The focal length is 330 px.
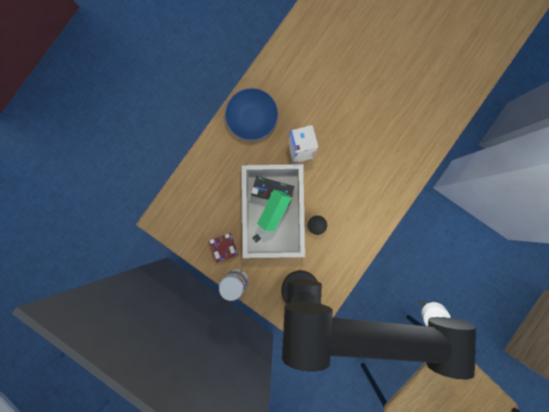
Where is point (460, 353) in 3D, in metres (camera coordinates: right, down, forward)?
(0.409, 0.324, 0.728)

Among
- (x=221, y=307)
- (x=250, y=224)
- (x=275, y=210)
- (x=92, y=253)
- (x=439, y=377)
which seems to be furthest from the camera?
(x=92, y=253)

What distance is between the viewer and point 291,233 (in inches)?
44.92

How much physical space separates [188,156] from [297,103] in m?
0.426

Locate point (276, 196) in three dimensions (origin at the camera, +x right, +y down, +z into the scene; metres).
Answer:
(0.007, -0.031, 1.029)

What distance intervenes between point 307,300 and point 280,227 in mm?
370

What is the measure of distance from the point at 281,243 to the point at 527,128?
1341 millimetres

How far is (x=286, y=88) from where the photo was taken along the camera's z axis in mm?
1166

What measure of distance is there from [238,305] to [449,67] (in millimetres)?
1543

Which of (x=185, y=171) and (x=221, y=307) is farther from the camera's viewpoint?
(x=221, y=307)

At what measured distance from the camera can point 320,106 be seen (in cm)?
116.1

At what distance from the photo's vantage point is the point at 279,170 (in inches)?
43.66

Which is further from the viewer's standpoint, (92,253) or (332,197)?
(92,253)

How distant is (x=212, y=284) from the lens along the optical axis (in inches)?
75.98

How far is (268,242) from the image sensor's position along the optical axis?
1.141 meters

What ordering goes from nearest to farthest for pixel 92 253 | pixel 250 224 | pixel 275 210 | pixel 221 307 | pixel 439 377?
pixel 275 210
pixel 250 224
pixel 439 377
pixel 221 307
pixel 92 253

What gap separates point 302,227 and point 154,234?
0.515 m

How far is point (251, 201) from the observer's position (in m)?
1.148

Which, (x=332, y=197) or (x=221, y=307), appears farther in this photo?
(x=221, y=307)

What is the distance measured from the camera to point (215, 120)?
45.89 inches

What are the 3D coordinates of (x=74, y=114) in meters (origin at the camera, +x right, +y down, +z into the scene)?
(-1.205, -0.549, 1.988)

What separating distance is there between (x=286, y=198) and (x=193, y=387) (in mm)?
635

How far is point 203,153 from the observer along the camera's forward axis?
1161 millimetres
